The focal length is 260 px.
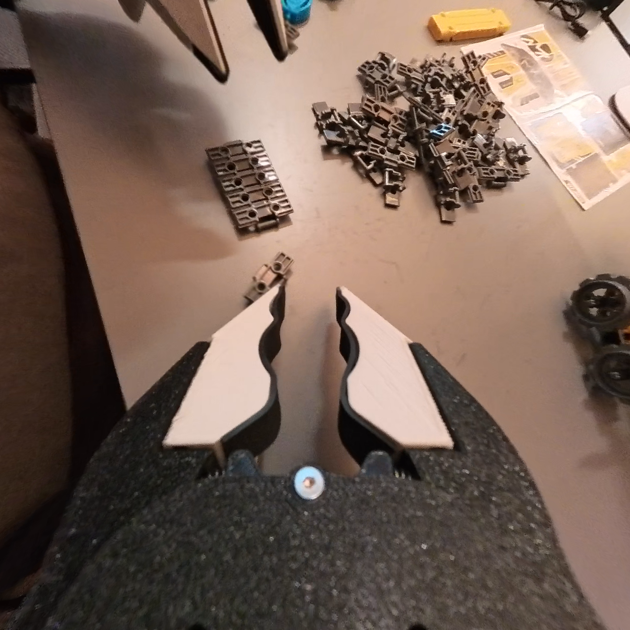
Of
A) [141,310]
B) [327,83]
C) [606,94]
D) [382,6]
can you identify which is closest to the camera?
[141,310]

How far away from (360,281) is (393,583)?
15.4 cm

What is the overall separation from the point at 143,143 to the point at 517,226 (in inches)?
11.16

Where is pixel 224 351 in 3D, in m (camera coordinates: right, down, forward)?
(-0.031, 0.012, 0.090)

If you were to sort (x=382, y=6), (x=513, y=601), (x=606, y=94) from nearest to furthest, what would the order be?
(x=513, y=601) < (x=382, y=6) < (x=606, y=94)

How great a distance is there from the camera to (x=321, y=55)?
0.722 feet

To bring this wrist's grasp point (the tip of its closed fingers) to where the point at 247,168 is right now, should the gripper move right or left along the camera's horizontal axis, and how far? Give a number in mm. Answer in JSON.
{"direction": "left", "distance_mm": 45}

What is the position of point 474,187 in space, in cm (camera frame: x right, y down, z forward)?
(12.6, -10.0, 20.8)

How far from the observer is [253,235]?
173mm

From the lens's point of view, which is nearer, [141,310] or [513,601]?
[513,601]

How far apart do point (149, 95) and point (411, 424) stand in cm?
25.3

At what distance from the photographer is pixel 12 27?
25.0 centimetres

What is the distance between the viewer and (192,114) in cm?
18.5

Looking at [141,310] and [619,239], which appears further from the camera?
[619,239]

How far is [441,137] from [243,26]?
0.182 m

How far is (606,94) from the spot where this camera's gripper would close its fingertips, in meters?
0.403

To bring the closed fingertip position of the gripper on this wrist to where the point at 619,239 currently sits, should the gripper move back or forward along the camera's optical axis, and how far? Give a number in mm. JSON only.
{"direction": "forward", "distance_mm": 81}

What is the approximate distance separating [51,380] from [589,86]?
20.32 inches

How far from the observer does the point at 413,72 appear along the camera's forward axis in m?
0.223

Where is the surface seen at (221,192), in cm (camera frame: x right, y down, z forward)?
(-6.2, -8.2, 17.6)

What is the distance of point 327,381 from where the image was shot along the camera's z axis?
160 millimetres

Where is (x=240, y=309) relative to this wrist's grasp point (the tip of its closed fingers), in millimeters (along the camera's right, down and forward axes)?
(-45, 11, 8)

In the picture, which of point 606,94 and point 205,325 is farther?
point 606,94

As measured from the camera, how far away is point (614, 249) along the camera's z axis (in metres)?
0.229

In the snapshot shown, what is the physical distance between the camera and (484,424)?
0.221 ft

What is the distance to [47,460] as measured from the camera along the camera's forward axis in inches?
4.49

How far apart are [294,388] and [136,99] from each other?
22.0 cm
